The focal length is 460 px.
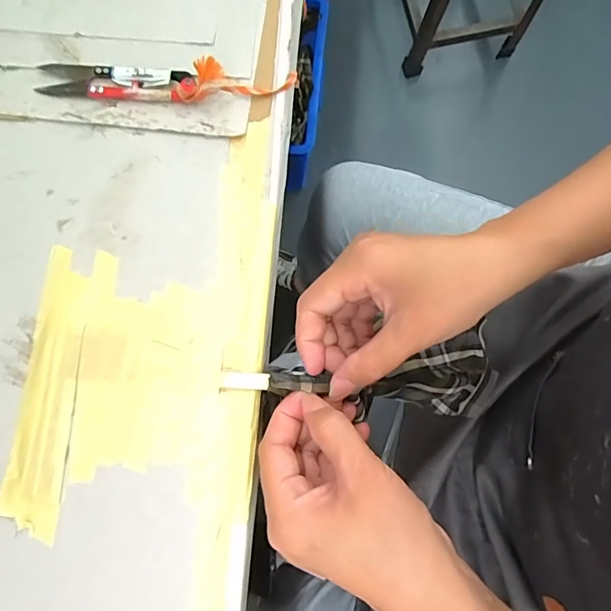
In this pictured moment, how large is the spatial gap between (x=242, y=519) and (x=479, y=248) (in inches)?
7.63

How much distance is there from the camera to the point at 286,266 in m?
0.952

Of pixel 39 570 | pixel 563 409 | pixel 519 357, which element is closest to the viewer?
pixel 39 570

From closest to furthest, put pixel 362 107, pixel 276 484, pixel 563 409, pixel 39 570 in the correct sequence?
1. pixel 276 484
2. pixel 39 570
3. pixel 563 409
4. pixel 362 107

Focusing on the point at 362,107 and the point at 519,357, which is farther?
the point at 362,107

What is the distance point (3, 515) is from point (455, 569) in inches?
9.37

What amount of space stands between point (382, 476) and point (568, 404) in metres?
0.160

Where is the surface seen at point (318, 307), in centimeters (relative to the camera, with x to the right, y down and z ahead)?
(0.7, 0.1, 25.3)

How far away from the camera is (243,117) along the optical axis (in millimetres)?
300

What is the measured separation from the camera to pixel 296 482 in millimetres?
228

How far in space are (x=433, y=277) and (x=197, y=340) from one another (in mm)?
141

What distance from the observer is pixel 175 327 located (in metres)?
0.278

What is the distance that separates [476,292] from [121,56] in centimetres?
27.3

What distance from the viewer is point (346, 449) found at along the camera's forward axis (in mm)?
223

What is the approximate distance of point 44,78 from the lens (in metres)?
0.306

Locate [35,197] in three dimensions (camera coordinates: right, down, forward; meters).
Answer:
(-0.172, -0.068, 0.294)

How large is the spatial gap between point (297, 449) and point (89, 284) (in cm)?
15.9

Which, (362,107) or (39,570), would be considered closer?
(39,570)

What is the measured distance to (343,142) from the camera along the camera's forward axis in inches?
45.66

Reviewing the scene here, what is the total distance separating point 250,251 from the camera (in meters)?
0.287

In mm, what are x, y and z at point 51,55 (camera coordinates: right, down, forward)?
(-170, -167, 310)

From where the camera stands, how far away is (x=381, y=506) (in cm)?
21.0

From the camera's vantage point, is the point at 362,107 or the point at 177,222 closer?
the point at 177,222
